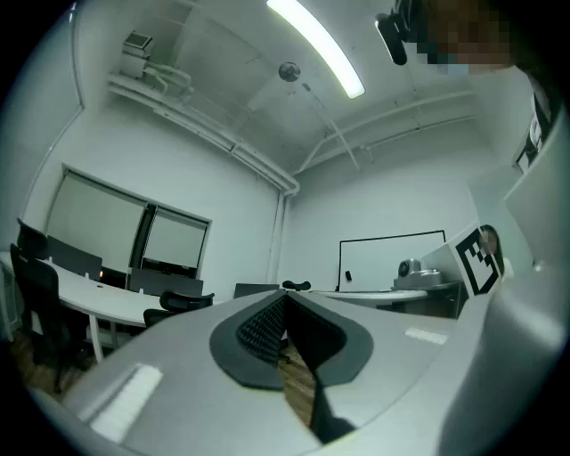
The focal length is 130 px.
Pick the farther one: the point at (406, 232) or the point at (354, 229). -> the point at (354, 229)
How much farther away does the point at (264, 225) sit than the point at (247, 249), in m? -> 0.31 meters
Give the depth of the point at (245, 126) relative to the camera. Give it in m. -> 2.05 meters
